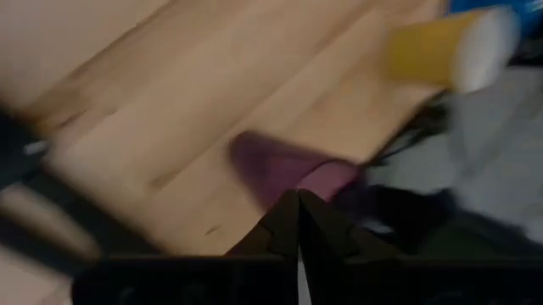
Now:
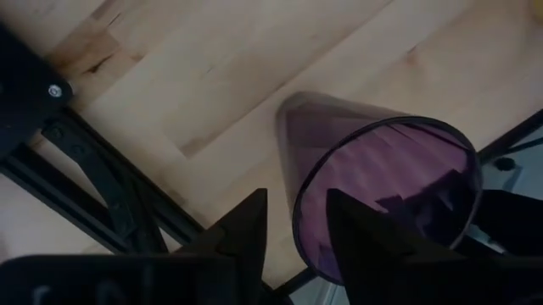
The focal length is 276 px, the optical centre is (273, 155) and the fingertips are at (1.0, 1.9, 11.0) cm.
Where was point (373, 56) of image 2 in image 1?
[293, 105]
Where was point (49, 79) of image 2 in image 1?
[24, 139]
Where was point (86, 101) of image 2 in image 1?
[58, 151]
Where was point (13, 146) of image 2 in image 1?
out of view
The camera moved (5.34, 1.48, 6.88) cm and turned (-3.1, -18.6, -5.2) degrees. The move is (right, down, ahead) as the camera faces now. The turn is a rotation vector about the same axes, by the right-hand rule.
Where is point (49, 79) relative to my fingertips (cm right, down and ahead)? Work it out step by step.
Match in image 1: (24, 139)
Lens distortion: small
Corrected for the turn = (24, 139) rotated by (3.1, 18.6, 5.2) degrees = (155, 114)
Disparity in x = 155 - 49 = 106 px
Pixels from centre = 155 - 273 = -118 px
Depth = (focal length * move right - pixels from centre * move ahead) / disparity = (276 * 5.34 - (-118) * 6.88) / 106 = (1473.84 - (-811.84)) / 106 = 2285.68 / 106 = 21.6 cm
Right of the camera: about -17.8 cm
Down from the camera: about -6.0 cm
Offset = (right, down, depth) - fingertips = (-17.8, -6.0, 21.6) - (1.0, 1.9, 11.0) = (-18.8, -7.9, 10.6) cm
Is that point where the fingertips would close? no
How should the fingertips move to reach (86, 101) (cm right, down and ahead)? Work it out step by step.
Match in image 1: (58, 151)
Lens distortion: small
Corrected for the turn = (58, 151) rotated by (3.1, 18.6, 5.2) degrees = (177, 125)
Disparity in x = 177 - 86 = 91 px
Pixels from centre = 177 - 273 = -96 px
Depth = (focal length * move right - pixels from centre * move ahead) / disparity = (276 * 5.34 - (-96) * 6.88) / 91 = (1473.84 - (-660.48)) / 91 = 2134.32 / 91 = 23.5 cm
Right of the camera = (x - centre x) * depth / focal length = (86 - 273) * 23.5 / 276 = -15.9 cm
Down from the camera = (y - centre y) * depth / focal length = (101 - 155) * 23.5 / 276 = -4.6 cm
Offset = (right, down, depth) - fingertips = (-15.9, -4.6, 23.5) - (1.0, 1.9, 11.0) = (-16.9, -6.5, 12.5) cm
Is that point where the fingertips would close? no
